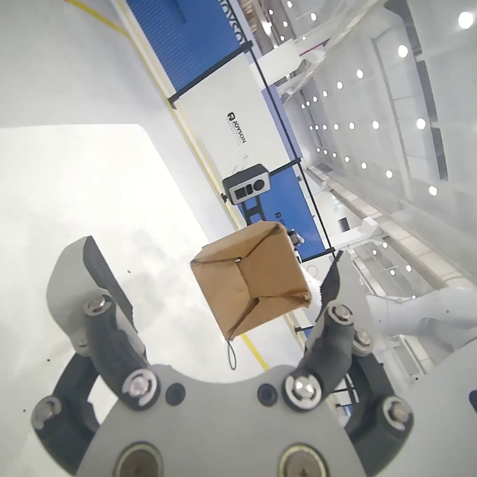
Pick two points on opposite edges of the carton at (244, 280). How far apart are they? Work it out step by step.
Actual size ≈ 8.5 cm
Endpoints: (205, 298), (296, 258)
Apparent size = sqrt((296 - 205)^2 + (298 - 258)^2) = 99 px
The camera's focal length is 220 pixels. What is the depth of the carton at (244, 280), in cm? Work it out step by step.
Distance from the camera = focal length * actual size / apparent size = 220 * 8.5 / 99 = 18.9 cm
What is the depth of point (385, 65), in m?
4.299
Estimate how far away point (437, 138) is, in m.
3.929
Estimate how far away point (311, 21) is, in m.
4.810
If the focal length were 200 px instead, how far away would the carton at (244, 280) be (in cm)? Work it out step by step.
Distance from the camera = focal length * actual size / apparent size = 200 * 8.5 / 99 = 17.2 cm
